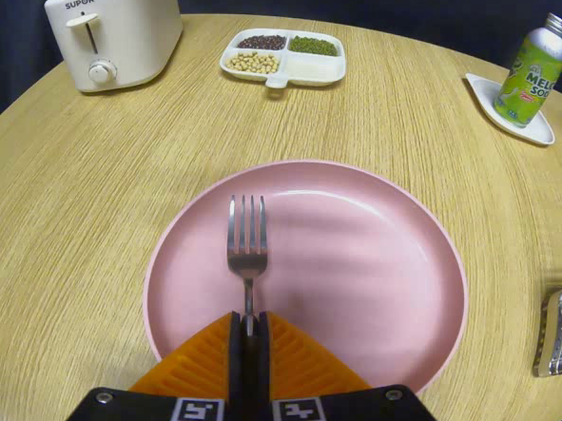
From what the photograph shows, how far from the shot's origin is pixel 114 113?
0.955 feet

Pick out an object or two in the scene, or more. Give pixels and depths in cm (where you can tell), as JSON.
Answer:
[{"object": "small white dish", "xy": [535, 132]}, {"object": "white tray", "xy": [283, 57], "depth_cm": 33.6}, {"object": "white toaster", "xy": [115, 27], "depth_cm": 22.9}, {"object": "green bottle", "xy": [532, 74]}, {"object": "fork", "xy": [247, 241]}, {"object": "big pink plate", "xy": [356, 264], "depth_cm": 20.6}]

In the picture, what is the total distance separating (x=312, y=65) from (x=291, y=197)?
21.5cm

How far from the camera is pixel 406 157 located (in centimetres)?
27.2

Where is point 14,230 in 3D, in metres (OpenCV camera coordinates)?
(-0.228, 0.025, 0.197)

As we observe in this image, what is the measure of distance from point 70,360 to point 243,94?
0.325m

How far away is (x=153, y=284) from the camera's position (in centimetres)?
16.5

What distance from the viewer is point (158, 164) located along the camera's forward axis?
25.1 centimetres

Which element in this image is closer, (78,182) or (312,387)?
(312,387)

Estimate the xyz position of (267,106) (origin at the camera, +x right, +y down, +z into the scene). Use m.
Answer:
(-0.012, -0.121, 0.303)

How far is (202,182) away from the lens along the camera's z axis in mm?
243

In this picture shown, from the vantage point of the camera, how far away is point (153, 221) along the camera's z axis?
0.219 m

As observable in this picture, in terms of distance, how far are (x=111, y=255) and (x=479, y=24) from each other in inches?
28.73

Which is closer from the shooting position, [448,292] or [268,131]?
[448,292]

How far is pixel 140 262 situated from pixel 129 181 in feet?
0.286

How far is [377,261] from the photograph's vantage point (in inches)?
8.12

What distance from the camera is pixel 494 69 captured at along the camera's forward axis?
16.48 inches

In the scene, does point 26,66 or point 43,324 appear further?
point 26,66
